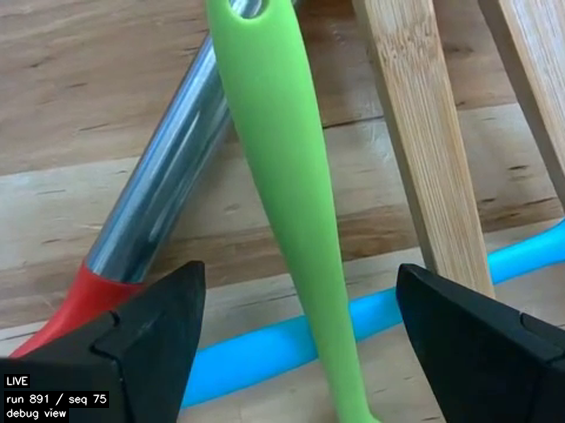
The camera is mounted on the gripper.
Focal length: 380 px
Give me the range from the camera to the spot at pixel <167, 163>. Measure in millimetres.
93

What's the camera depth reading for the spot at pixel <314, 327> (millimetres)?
100

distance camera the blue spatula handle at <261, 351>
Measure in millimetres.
113

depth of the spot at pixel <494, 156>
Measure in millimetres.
133

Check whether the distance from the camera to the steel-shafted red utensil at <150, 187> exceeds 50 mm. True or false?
True.

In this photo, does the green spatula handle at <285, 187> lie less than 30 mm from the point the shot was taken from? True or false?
False.

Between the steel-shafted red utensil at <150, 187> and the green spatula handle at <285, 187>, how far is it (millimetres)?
37

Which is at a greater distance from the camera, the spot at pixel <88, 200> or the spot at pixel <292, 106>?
spot at pixel <88, 200>

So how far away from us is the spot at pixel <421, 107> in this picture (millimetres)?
86

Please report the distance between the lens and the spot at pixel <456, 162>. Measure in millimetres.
93

